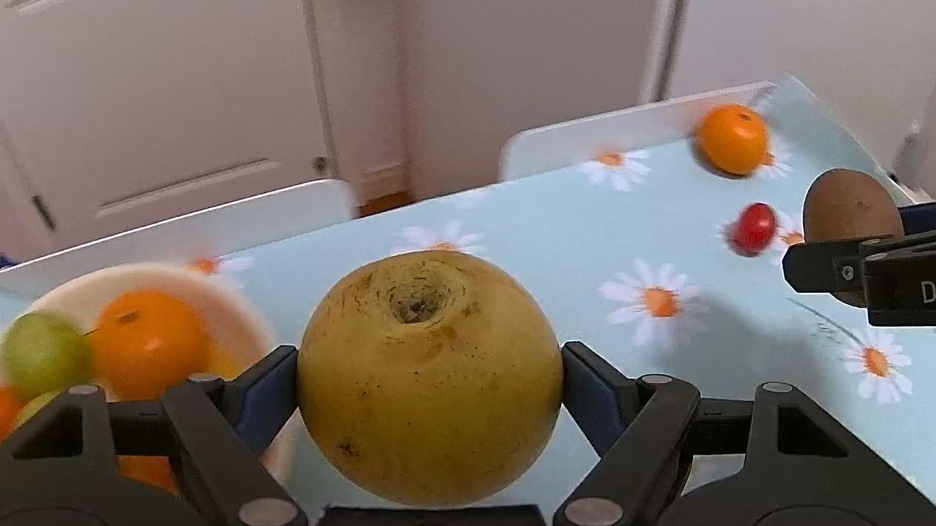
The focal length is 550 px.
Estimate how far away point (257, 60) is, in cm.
114.1
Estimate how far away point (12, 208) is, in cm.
107.7
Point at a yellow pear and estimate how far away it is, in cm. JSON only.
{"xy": [428, 358], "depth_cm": 11.3}
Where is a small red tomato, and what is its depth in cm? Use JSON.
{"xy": [753, 231], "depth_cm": 31.5}
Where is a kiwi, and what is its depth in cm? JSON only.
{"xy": [847, 205], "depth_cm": 16.2}
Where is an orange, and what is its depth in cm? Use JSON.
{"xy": [732, 135], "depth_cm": 36.8}
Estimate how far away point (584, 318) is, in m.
0.298
